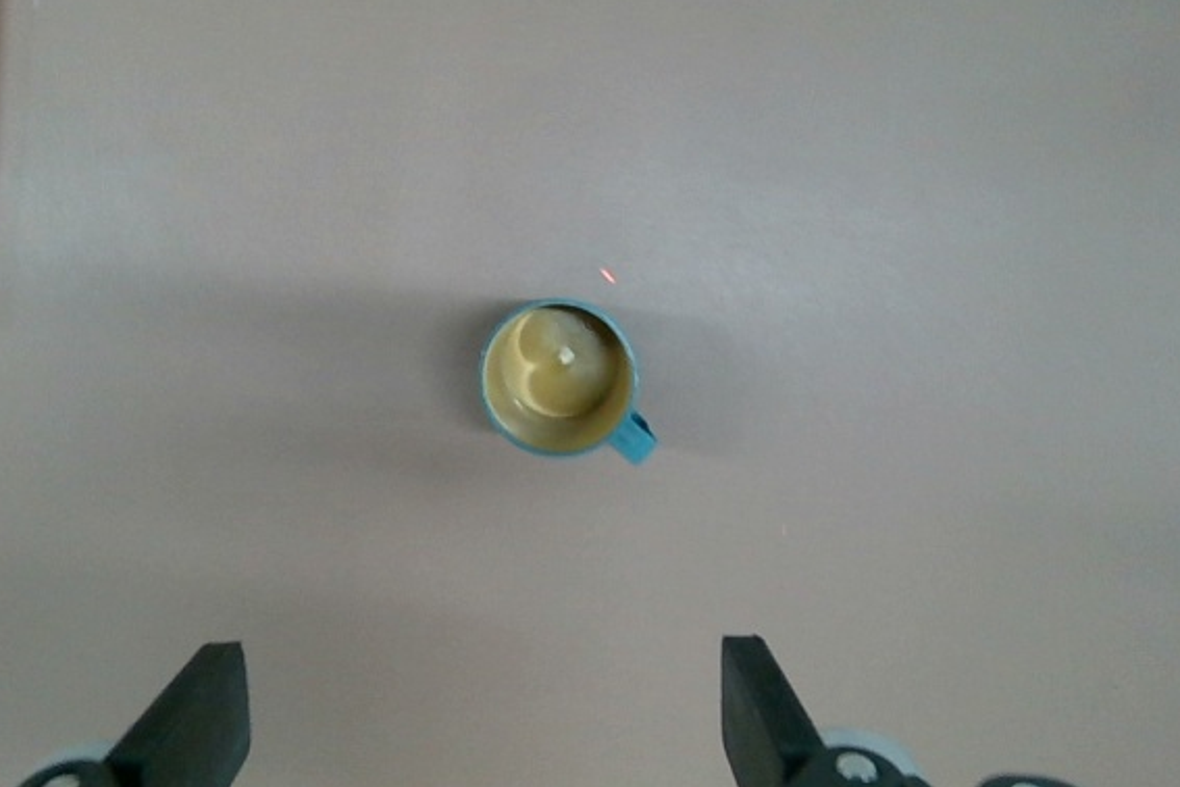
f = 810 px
(1) What's the cup's width?
Solution: 9 cm
(2) Let me know the depth of the cup.
Solution: 50 cm
